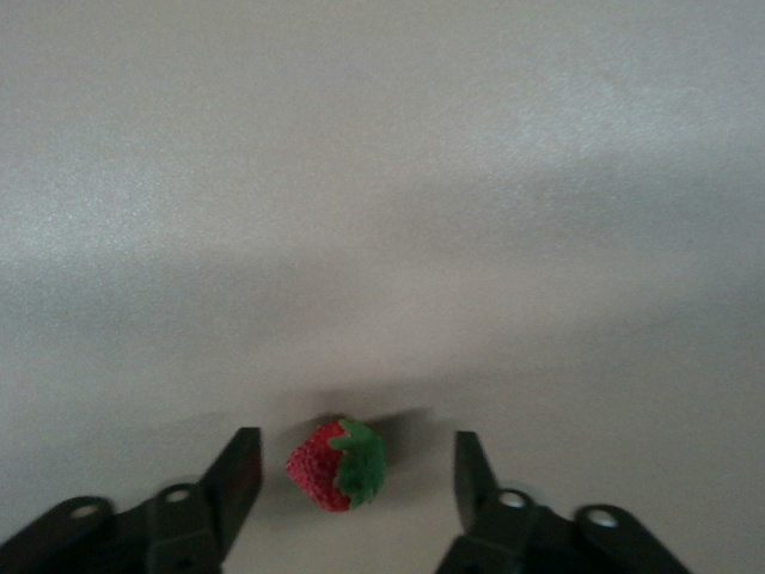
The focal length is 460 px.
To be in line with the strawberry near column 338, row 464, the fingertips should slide 0.6 cm left.
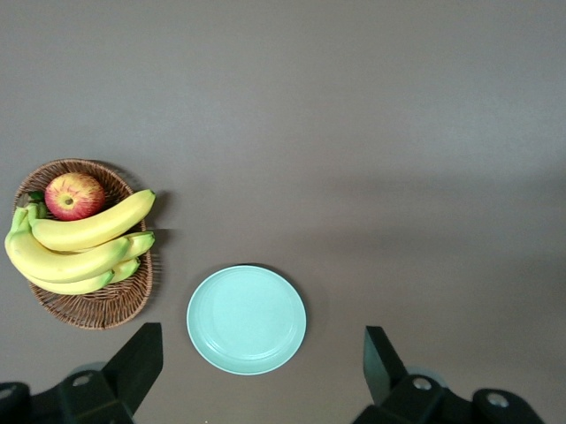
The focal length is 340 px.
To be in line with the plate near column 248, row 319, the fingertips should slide 5.5 cm left.
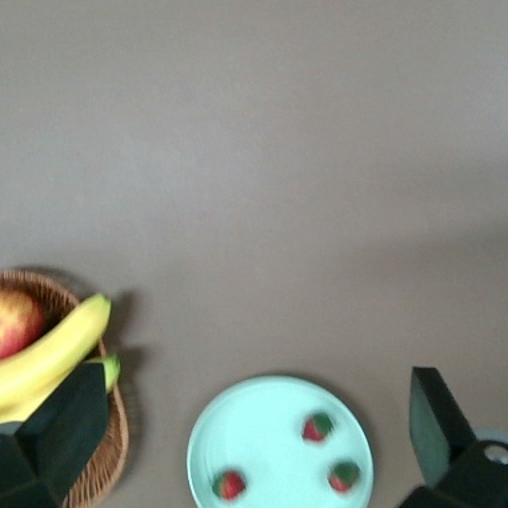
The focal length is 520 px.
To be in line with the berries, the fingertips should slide 3.7 cm right.
